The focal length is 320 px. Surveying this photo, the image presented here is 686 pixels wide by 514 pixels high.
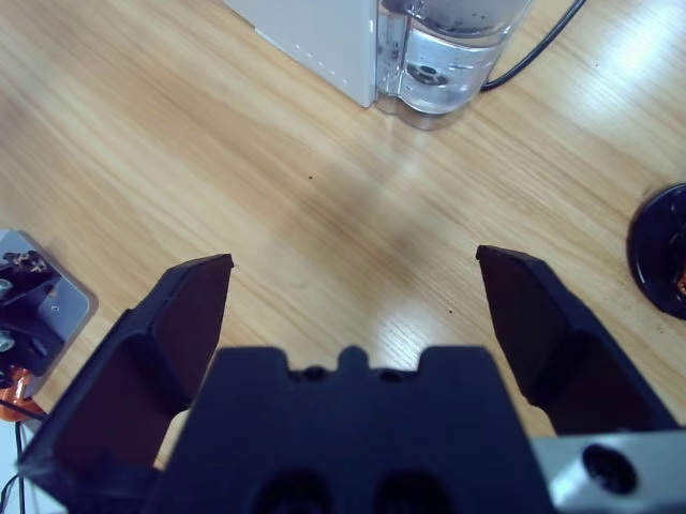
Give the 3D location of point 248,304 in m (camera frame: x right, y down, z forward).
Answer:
(-0.087, 0.027, 0.266)

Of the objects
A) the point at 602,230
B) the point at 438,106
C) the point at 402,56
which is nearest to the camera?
the point at 402,56

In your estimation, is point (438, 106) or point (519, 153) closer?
point (438, 106)

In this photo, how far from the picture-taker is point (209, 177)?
0.900 ft

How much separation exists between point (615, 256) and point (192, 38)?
407 millimetres

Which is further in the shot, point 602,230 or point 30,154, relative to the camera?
point 30,154

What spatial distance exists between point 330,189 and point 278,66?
11.9cm

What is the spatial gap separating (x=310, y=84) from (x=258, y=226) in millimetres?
131

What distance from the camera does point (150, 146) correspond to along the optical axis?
0.915ft

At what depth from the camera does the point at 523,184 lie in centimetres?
25.9

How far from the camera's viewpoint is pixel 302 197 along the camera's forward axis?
0.27 metres

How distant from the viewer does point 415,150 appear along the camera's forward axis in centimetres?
26.6

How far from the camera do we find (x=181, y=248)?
0.892ft

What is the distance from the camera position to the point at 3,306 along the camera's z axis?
0.24m

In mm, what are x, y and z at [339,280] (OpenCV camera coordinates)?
(-10, 6, 263)

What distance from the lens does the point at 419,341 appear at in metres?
0.26

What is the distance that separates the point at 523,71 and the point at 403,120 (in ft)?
0.36

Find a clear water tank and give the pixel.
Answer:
(444, 58)
